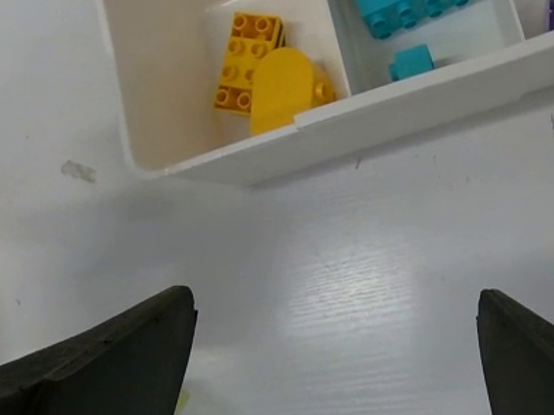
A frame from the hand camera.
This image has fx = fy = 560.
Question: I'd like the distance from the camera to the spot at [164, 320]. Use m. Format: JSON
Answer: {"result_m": 0.133}

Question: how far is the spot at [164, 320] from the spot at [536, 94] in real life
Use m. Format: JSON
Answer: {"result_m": 0.263}

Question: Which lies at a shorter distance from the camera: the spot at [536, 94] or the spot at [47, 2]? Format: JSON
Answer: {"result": "spot at [536, 94]"}

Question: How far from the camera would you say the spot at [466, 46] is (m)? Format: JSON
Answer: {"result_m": 0.320}

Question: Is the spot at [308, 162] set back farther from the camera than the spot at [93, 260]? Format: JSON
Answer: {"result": false}

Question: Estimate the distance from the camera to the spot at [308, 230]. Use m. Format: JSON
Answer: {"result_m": 0.350}

